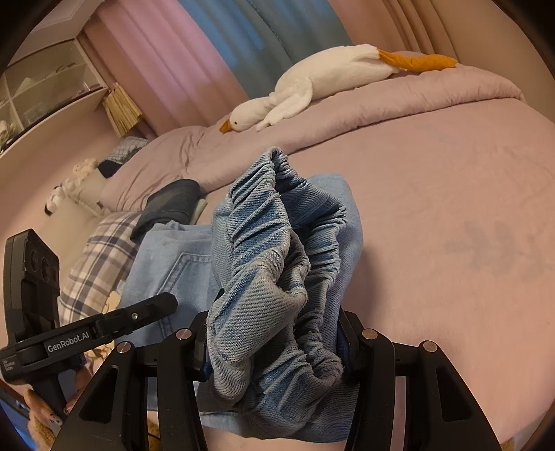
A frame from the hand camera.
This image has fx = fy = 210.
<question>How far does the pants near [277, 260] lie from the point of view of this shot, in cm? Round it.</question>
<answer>7</answer>
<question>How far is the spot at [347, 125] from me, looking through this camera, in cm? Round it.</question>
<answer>51</answer>
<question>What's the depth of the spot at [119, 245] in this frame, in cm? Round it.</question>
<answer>62</answer>
